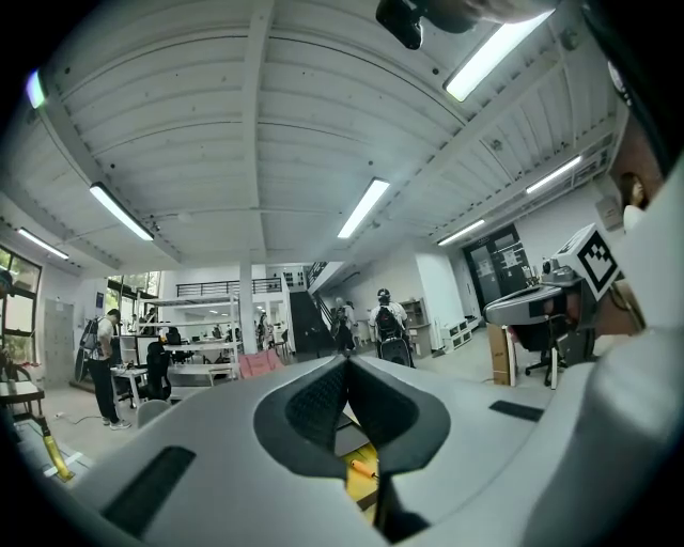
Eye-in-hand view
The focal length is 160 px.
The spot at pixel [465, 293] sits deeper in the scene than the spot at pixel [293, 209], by 2.23 m.
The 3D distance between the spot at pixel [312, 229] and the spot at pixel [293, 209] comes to 0.74 m.
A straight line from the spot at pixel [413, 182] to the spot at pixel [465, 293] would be 4.17 m long.
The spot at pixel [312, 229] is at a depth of 2.96 m.
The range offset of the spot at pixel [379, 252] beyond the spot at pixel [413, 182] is 2.57 m.
